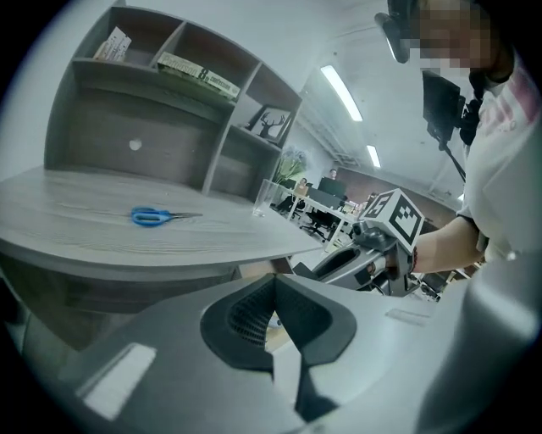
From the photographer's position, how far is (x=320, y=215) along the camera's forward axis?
2939 millimetres

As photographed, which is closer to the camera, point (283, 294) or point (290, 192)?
point (283, 294)

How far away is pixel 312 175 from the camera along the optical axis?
4433 millimetres

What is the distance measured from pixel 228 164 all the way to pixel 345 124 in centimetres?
340.9

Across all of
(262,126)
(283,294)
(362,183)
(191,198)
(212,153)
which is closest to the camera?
(283,294)

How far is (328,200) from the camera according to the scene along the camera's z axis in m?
2.446

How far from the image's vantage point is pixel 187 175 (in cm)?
46.8

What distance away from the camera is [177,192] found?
35.4 centimetres

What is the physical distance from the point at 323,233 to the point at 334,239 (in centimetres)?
82.0

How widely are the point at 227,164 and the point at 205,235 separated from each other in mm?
423

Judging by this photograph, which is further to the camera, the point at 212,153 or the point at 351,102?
the point at 351,102

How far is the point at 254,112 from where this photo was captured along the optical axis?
506mm

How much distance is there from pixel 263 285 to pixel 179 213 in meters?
0.269

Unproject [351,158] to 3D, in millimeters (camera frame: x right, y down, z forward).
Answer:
(2807, -1942, 4012)

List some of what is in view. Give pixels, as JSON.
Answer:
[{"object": "glass vase", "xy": [264, 197]}]

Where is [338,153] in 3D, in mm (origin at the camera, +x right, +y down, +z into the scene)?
(2383, -2156, 4156)

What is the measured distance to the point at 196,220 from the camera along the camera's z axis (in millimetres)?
260

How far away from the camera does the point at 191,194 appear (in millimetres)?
395
